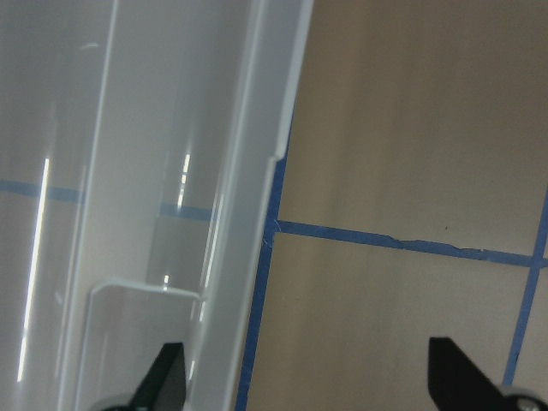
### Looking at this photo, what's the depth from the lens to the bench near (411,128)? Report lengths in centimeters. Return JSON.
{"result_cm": 33.0}

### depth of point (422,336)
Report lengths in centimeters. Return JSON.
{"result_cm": 35.5}

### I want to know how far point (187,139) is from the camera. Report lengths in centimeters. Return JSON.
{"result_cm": 31.8}

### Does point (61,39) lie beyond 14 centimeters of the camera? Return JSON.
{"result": true}

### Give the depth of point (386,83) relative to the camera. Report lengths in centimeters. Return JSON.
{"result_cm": 32.3}

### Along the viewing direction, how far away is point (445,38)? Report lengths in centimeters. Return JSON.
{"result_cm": 32.2}

